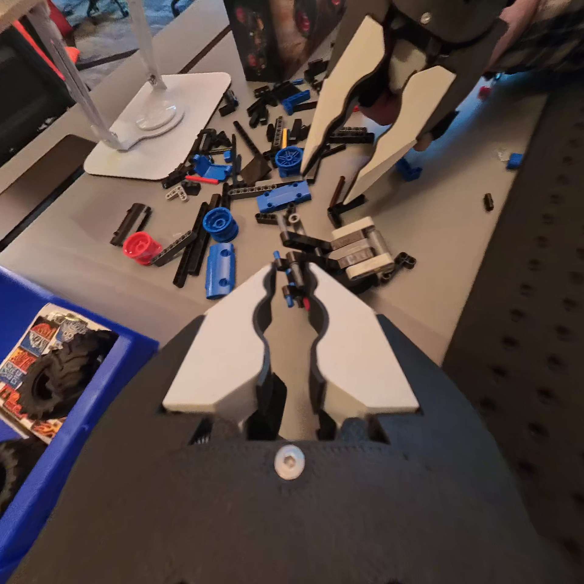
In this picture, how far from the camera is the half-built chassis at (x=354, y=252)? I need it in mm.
Its depth is about 172 mm.
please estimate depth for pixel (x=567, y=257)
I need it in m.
The depth is 0.171 m.
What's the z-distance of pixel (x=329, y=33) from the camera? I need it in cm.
Roughly 38.1 cm from the viewpoint.
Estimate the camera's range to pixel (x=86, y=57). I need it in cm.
Close to 234.1 cm.
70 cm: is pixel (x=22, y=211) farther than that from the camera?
No
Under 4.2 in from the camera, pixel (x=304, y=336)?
No
